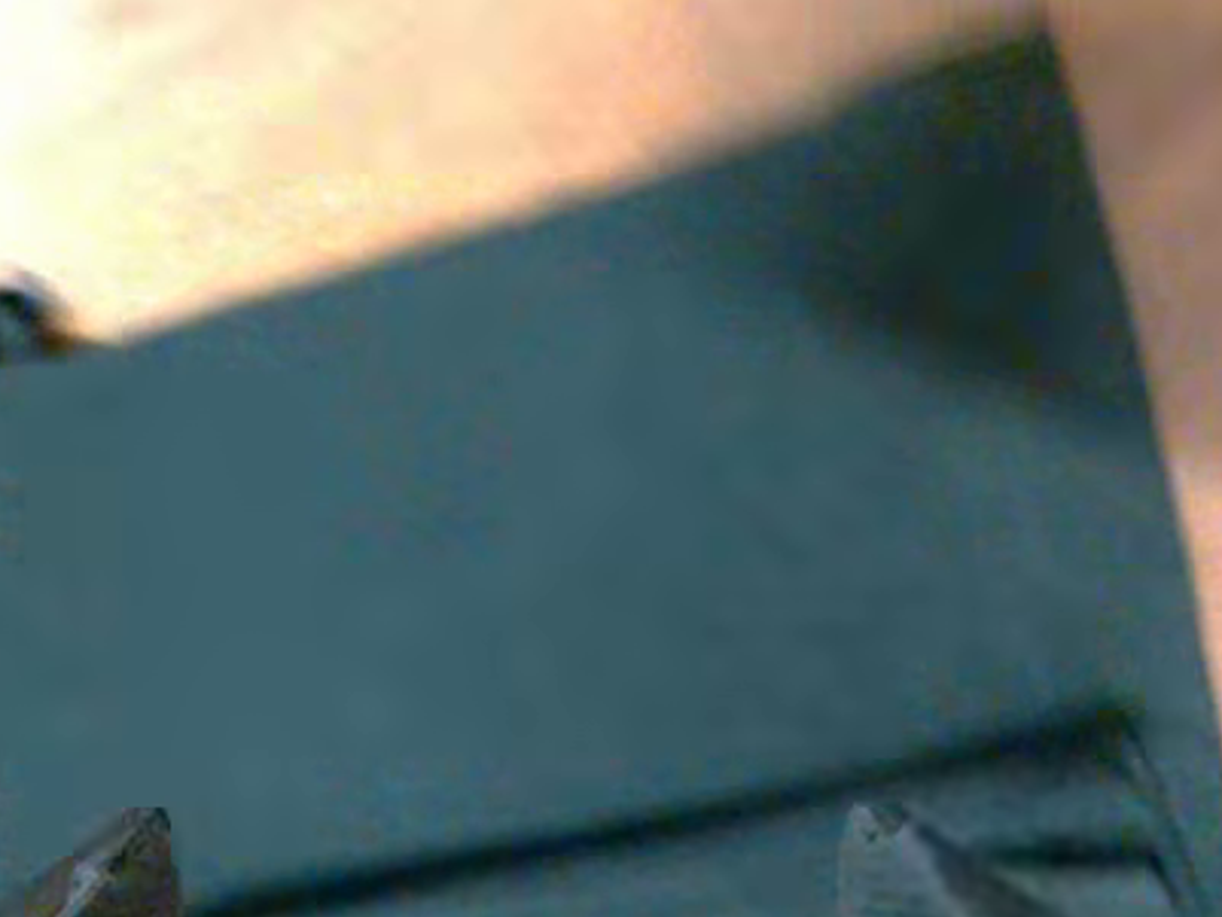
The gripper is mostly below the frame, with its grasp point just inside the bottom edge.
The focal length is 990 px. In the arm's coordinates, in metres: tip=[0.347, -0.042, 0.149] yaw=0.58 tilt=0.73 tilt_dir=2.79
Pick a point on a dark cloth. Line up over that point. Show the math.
Dark cloth: pixel (611, 540)
Going straight down, the gripper lands at: (821, 754)
Gap right in the picture ≈ -0.052 m
Gap up in the picture ≈ 0.053 m
Picture right, in the arm's axes = (cos(yaw), sin(yaw)) = (cos(0.58), sin(0.58)) = (0.836, 0.548)
Picture up, in the arm's axes = (-sin(yaw), cos(yaw)) = (-0.548, 0.836)
Move = gap right × picture right + gap up × picture up = -0.052 × (0.836, 0.548) + 0.053 × (-0.548, 0.836) = (-0.073, 0.016) m
Goal = tip + move = (0.347, -0.042) + (-0.073, 0.016) = (0.274, -0.026) m
Distance to move = √((-0.073)² + 0.016²) = 0.075 m
Already lined up (within 0.02 m)? 0.075 ≥ 0.02, so no
